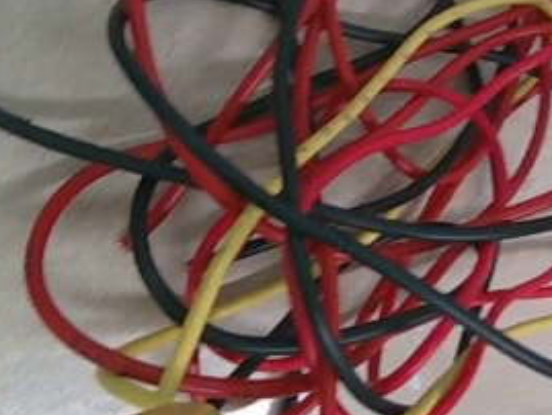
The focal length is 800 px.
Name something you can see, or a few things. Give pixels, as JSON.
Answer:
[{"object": "cables", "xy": [345, 167]}]

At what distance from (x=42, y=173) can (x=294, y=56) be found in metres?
0.057

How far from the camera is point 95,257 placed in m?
0.165

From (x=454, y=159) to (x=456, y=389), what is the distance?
56 mm

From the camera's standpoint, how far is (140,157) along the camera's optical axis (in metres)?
0.161

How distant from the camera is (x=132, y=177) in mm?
167

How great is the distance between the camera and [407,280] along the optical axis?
0.443 ft

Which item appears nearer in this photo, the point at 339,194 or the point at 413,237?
the point at 413,237

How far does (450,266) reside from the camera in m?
0.199

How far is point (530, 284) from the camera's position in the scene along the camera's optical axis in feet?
0.653

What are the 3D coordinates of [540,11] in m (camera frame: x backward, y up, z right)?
(-0.192, 0.049, 0.067)

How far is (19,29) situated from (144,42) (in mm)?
25

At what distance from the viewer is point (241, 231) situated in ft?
0.467

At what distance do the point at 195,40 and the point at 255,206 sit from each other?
0.044 m

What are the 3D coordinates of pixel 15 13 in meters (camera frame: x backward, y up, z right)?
(-0.151, 0.035, -0.047)

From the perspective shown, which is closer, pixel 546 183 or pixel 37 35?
pixel 37 35

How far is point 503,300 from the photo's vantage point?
7.92 inches

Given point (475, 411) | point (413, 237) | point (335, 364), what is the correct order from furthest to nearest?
point (475, 411) > point (413, 237) > point (335, 364)
